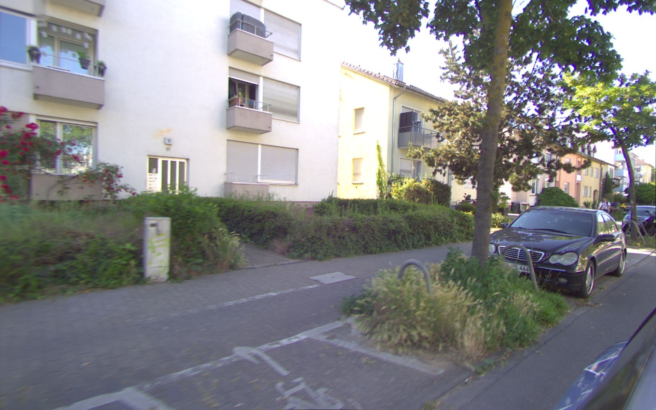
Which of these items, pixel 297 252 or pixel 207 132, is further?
pixel 207 132

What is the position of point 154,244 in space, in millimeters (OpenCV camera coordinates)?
(-2541, 626, 5095)

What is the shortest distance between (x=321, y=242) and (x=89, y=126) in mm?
8856

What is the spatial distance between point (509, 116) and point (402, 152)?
240 inches

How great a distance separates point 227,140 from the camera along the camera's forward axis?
13.7m

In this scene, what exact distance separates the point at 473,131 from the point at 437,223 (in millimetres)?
12097

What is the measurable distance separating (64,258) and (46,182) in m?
6.14

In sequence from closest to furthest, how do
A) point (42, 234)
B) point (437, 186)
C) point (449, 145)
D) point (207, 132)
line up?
point (42, 234) < point (207, 132) < point (449, 145) < point (437, 186)

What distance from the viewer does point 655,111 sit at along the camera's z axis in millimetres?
11944

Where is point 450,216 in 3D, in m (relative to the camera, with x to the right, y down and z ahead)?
(4.09, 0.47, 10.90)

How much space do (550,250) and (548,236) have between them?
1.80 feet

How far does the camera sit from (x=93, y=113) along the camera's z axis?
1071 centimetres

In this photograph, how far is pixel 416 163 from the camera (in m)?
22.3

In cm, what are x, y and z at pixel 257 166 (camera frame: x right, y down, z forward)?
(-285, -144, 1465)

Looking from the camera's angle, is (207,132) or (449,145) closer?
(207,132)

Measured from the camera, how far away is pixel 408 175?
71.3ft

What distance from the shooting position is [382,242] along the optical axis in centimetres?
876

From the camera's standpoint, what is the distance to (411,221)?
32.1 feet

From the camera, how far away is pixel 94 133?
1105 centimetres

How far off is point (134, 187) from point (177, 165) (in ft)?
5.42

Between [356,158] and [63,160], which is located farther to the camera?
[356,158]

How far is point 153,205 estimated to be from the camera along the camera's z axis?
534cm

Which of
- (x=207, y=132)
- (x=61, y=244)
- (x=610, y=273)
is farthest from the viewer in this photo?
(x=207, y=132)
